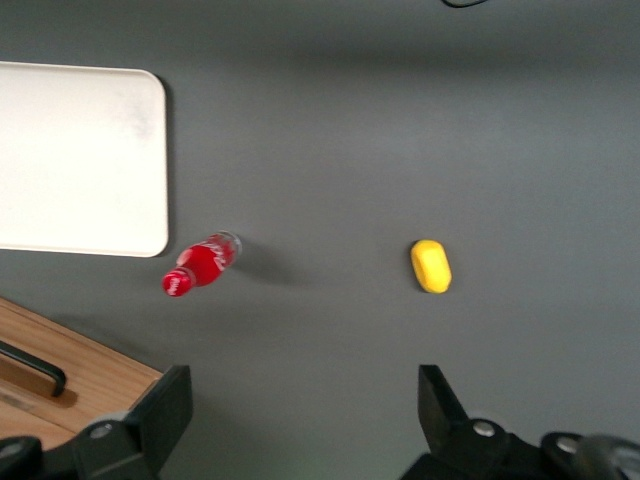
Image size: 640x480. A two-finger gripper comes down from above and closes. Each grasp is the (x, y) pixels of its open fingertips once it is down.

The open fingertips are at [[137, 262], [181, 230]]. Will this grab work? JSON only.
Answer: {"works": false, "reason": "misses"}

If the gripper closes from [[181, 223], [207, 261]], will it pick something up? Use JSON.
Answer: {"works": false, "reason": "misses"}

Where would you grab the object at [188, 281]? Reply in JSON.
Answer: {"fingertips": [[175, 255], [204, 289]]}

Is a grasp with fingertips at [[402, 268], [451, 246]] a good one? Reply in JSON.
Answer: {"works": true}

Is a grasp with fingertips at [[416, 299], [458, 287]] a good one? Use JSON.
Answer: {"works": false, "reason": "slips"}

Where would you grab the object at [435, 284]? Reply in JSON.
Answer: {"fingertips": [[407, 271], [450, 257]]}

